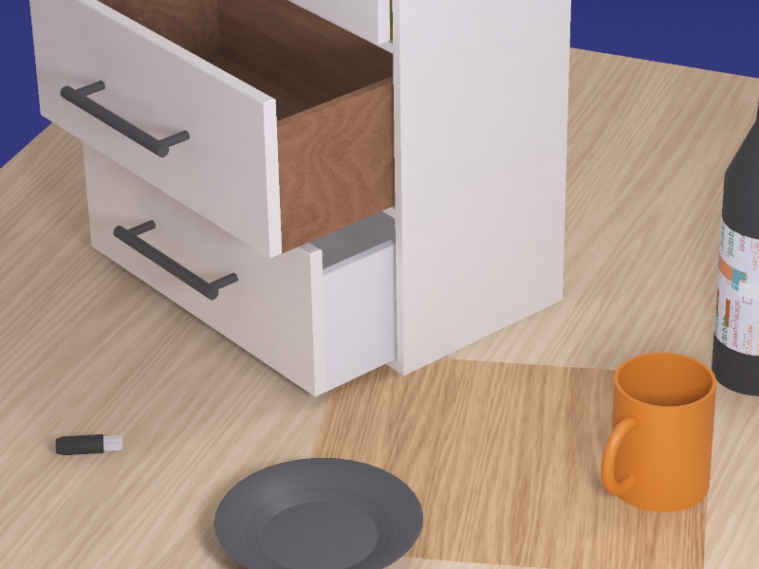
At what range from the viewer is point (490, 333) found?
6.953 feet

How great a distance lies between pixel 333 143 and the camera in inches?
75.64

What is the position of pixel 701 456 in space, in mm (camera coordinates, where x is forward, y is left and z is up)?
(1884, -248, -133)

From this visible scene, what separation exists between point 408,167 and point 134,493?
1.115ft

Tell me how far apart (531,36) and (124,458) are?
0.477 metres

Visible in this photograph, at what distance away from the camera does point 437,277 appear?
2044mm

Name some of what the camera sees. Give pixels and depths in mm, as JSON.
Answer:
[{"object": "mug", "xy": [660, 432], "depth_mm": 1859}, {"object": "plate", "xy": [319, 517], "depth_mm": 1891}]

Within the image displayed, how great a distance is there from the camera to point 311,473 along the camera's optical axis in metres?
1.921

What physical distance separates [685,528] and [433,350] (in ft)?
0.999

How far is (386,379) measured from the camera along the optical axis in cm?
206.1

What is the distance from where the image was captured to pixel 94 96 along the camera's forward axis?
205.2 centimetres

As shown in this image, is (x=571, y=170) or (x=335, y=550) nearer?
(x=335, y=550)

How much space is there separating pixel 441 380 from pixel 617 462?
21.3 cm

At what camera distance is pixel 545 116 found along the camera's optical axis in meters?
2.051

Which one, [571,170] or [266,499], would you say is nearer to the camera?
[266,499]

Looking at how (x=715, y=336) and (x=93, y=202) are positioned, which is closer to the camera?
(x=715, y=336)

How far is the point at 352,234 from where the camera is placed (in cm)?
224.0

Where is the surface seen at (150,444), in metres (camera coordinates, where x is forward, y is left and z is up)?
(1.988, 0.186, -0.130)
